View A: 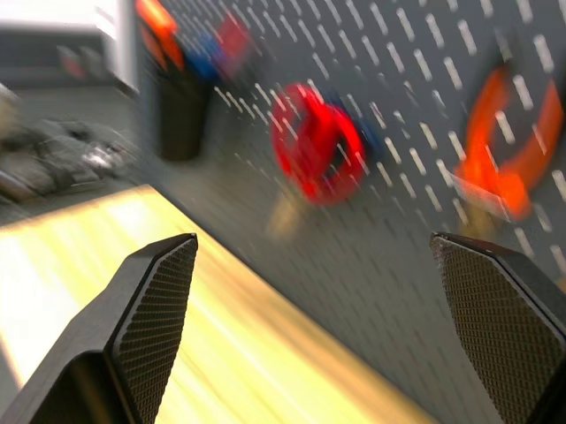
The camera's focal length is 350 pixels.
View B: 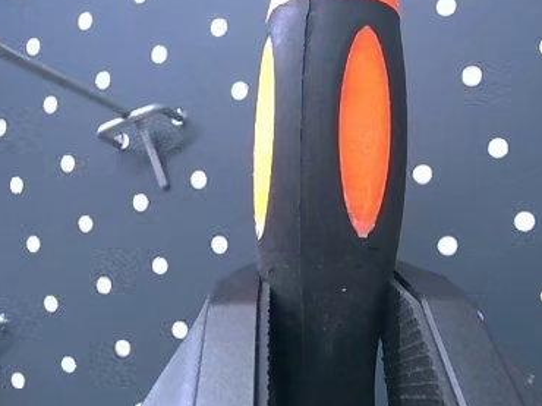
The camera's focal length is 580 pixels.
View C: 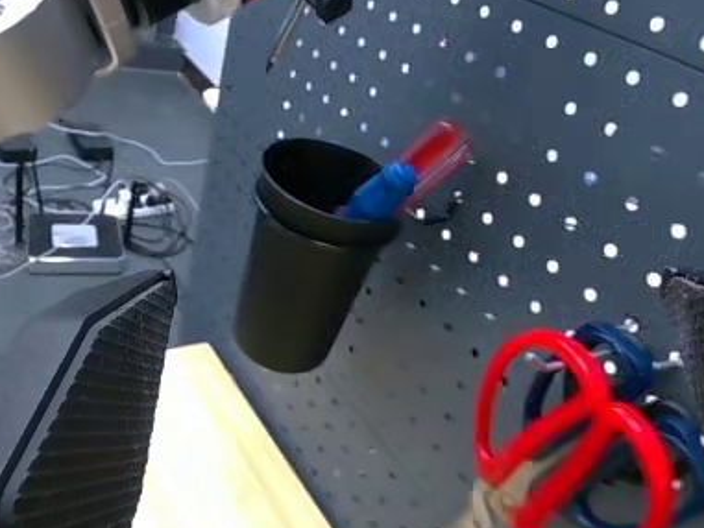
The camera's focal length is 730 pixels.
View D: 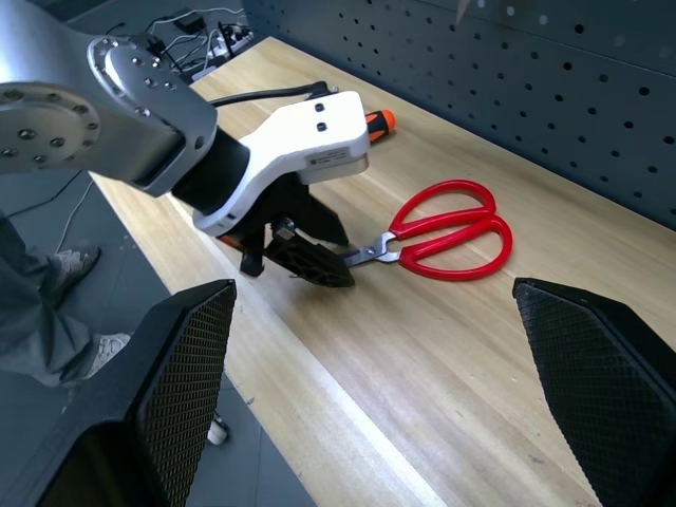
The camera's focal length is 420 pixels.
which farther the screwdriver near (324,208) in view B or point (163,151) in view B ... point (163,151) in view B
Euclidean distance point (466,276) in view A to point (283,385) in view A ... 34.6 cm
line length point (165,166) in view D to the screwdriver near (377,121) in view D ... 23.4 cm
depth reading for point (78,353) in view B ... 21.4 cm
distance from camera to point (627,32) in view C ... 28.5 cm
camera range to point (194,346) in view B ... 7.2 cm
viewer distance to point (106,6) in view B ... 22.5 cm
